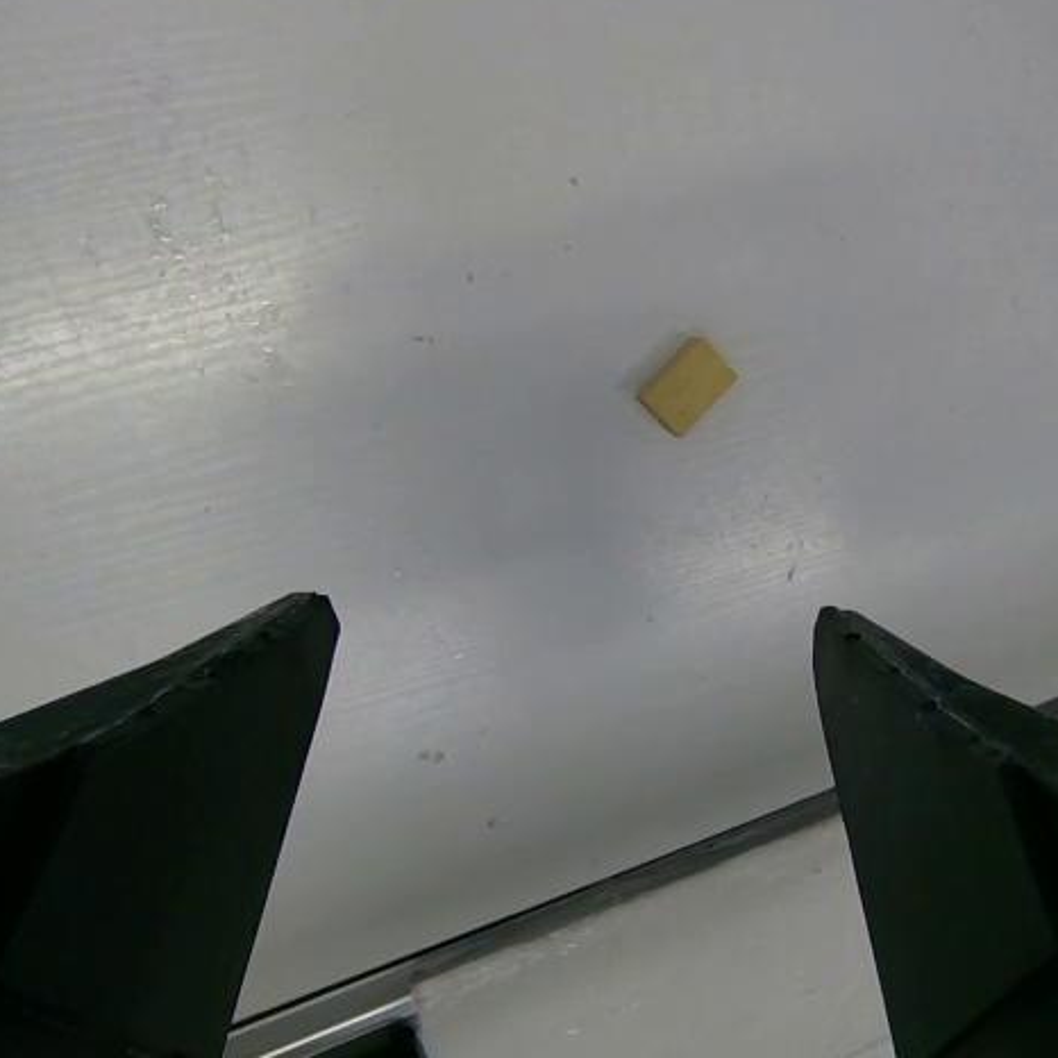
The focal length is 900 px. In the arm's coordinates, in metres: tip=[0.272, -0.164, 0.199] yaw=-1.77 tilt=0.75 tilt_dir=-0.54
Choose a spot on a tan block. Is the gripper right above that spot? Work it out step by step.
Tan block: at (691, 382)
Where the gripper would land: (434, 475)
Gap right in the image ~ 0.095 m
Gap up in the image ~ 0.034 m
Image right, in the arm's axes = (cos(yaw), sin(yaw)) = (cos(-1.77), sin(-1.77)) = (-0.198, -0.980)
Image up, in the arm's axes = (-sin(yaw), cos(yaw)) = (0.980, -0.198)
Move = gap right * image right + gap up * image up = 0.095 * (-0.198, -0.980) + 0.034 * (0.980, -0.198) = (0.015, -0.100) m
Goal = tip + move = (0.272, -0.164) + (0.015, -0.100) = (0.287, -0.264) m
Distance to move = sqrt(0.015**2 + (-0.100)**2) = 0.101 m
Lined up (within 0.02 m)? 0.101 >= 0.02, so no
